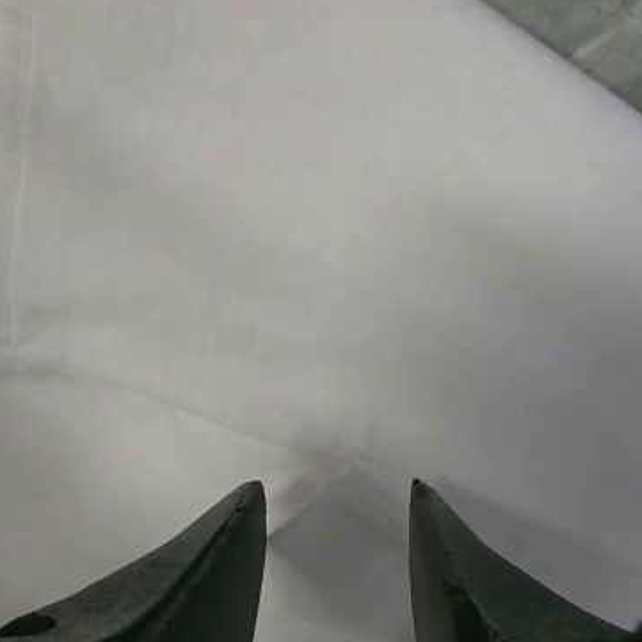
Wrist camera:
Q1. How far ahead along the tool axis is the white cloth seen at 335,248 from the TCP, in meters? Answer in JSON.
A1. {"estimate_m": 0.047}

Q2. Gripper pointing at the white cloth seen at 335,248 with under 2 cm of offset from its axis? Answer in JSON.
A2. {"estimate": false}

